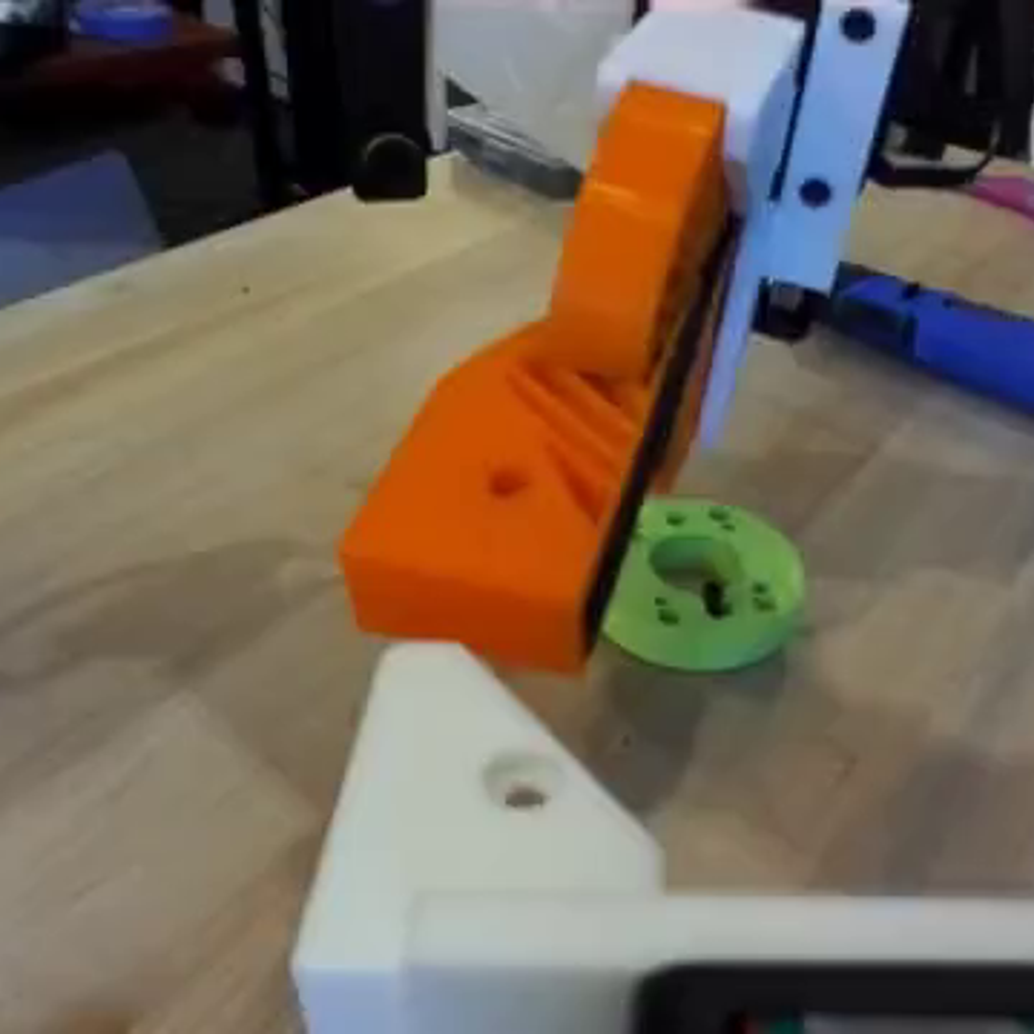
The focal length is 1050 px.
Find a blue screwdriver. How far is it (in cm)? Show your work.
Pixel: (977, 340)
Edge pixels: (960, 385), (987, 309)
Apparent size = √((987 - 960)² + (385 - 309)²) = 81 px
Real size ≈ 4.3 cm
Distance from the camera = focal length × real size / apparent size = 1050 × 4.3 / 81 = 55.7 cm
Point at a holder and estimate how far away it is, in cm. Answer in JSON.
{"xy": [501, 842], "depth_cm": 9.7}
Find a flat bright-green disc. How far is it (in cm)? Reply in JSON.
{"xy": [705, 587], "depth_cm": 40.4}
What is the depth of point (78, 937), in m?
0.298
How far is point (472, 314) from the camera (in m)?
0.621
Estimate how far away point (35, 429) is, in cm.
49.4
